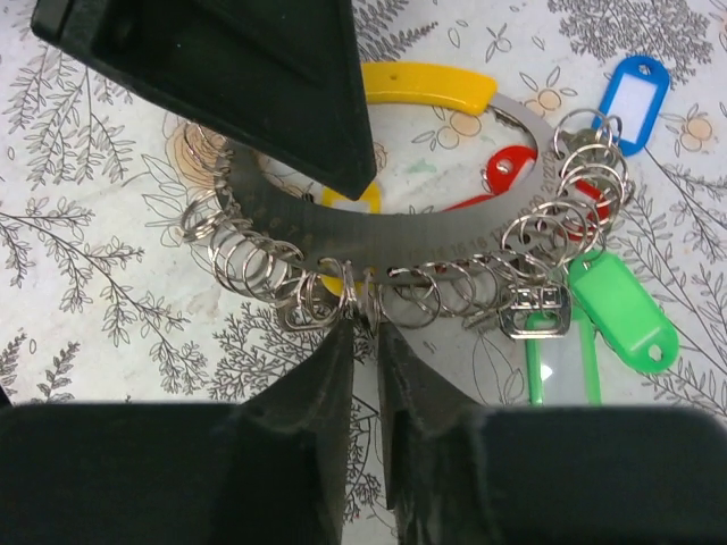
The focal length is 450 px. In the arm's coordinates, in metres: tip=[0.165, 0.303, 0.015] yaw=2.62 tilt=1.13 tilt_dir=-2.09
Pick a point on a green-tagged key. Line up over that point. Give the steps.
Green-tagged key: pixel (629, 320)
Spot straight below the gripper: (365, 335)
Error right in the image ≈ 0.093 m
Error up in the image ≈ 0.004 m
Image right, in the arm's axes = (cos(yaw), sin(yaw)) = (cos(2.62), sin(2.62)) = (-0.867, 0.498)
Image up, in the arm's axes = (-sin(yaw), cos(yaw)) = (-0.498, -0.867)
Move = error right * image right + error up * image up = 0.093 * (-0.867, 0.498) + 0.004 * (-0.498, -0.867) = (-0.083, 0.043) m
Goal = tip + move = (0.165, 0.303) + (-0.083, 0.043) = (0.082, 0.346) m
Length of the move = sqrt((-0.083)^2 + 0.043^2) = 0.093 m
Already lined up (within 0.02 m)? 0.093 >= 0.02, so no
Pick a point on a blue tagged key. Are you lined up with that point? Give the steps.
Blue tagged key: pixel (640, 84)
Spot straight below the gripper: (365, 335)
Error right in the image ≈ 0.113 m
Error up in the image ≈ 0.102 m
Image right, in the arm's axes = (cos(yaw), sin(yaw)) = (cos(2.62), sin(2.62)) = (-0.867, 0.498)
Image up, in the arm's axes = (-sin(yaw), cos(yaw)) = (-0.498, -0.867)
Move = error right * image right + error up * image up = 0.113 * (-0.867, 0.498) + 0.102 * (-0.498, -0.867) = (-0.149, -0.032) m
Goal = tip + move = (0.165, 0.303) + (-0.149, -0.032) = (0.016, 0.271) m
Length of the move = sqrt((-0.149)^2 + (-0.032)^2) = 0.152 m
Lined up (within 0.02 m)? 0.152 >= 0.02, so no
